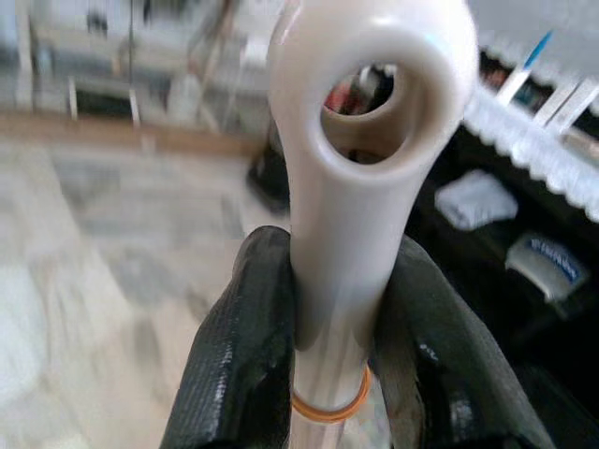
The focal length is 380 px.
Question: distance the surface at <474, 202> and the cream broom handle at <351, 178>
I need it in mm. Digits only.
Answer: 1165

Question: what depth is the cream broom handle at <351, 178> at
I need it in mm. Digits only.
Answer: 60

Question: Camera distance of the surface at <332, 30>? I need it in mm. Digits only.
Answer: 61

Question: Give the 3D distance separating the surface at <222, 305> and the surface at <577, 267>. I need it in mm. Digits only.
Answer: 1182

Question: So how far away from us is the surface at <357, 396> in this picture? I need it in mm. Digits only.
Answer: 106

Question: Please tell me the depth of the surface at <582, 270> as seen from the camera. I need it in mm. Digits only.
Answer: 1000

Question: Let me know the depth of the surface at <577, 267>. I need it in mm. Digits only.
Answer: 999

